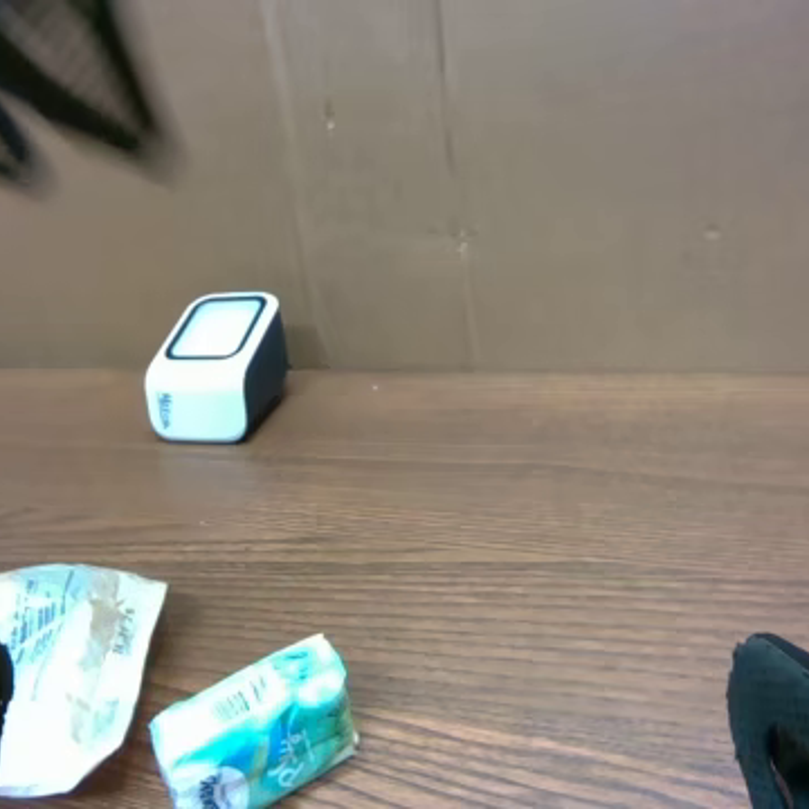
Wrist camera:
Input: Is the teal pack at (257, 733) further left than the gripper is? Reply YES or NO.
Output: YES
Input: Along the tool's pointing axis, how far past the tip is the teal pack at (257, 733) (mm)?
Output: 121
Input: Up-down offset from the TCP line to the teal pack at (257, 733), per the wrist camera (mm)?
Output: down: 152
